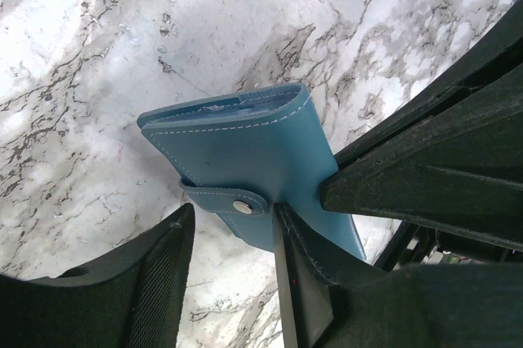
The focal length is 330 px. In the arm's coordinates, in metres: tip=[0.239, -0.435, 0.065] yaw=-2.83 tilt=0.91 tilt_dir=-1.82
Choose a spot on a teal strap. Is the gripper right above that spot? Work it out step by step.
Teal strap: at (216, 199)
Going straight down, the gripper lands at: (233, 210)
Error right in the picture: about -0.005 m
Error up in the picture: about 0.004 m
Picture right, in the arm's axes = (cos(yaw), sin(yaw)) = (cos(-2.83), sin(-2.83)) = (-0.952, -0.307)
Picture up, in the arm's axes = (-sin(yaw), cos(yaw)) = (0.307, -0.952)
Move = error right * picture right + error up * picture up = -0.005 * (-0.952, -0.307) + 0.004 * (0.307, -0.952) = (0.006, -0.002) m
Target = tip + move = (0.239, -0.435) + (0.006, -0.002) = (0.245, -0.437) m
Length of the move = sqrt(0.006^2 + (-0.002)^2) = 0.006 m
Lined up (within 0.02 m)? 0.006 < 0.02, so yes
